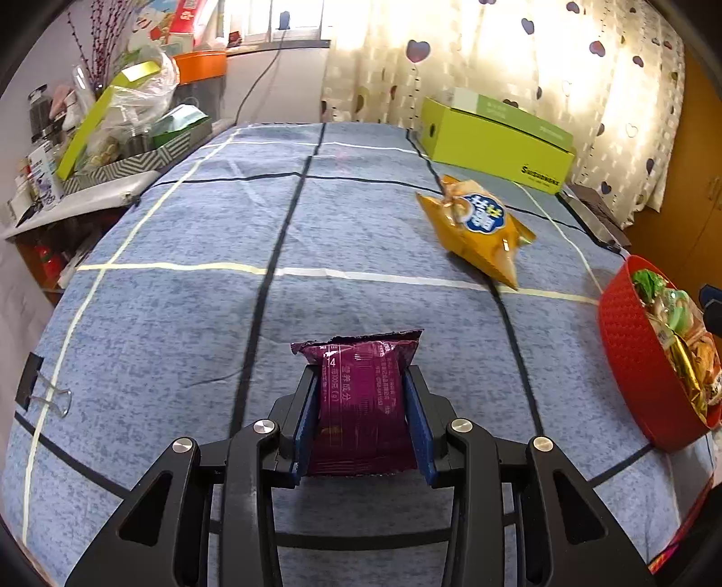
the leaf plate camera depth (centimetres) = can't see any leaf plate
